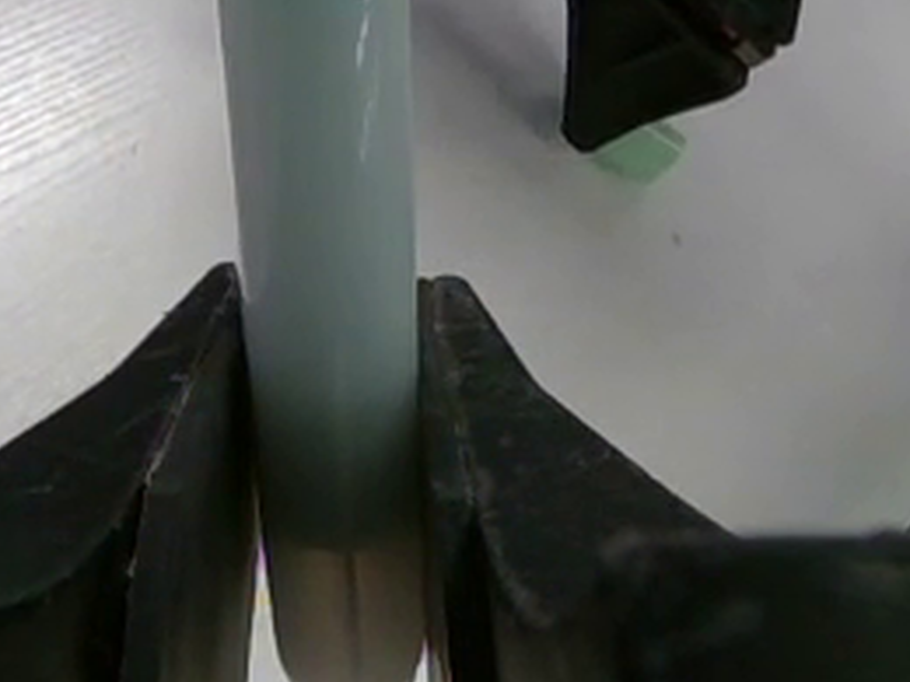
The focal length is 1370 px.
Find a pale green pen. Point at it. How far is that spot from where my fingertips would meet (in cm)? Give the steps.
Where the fingertips would meet: pixel (341, 298), depth ≈ 14.9 cm
Pale green pen: pixel (316, 166), depth ≈ 10.7 cm
Forward = object depth - fingertip depth = 10.7 - 14.9 = -4.2 cm
Right of the fingertips ≈ 0.0 cm
Down from the fingertips ≈ -1.5 cm
Distance = √(forward² + right² + down²) = √((-4.2)² + 0.0² + (-1.5)²) = 4.5 cm
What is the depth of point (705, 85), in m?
0.446
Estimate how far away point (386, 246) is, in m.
0.112
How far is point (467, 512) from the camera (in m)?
0.083
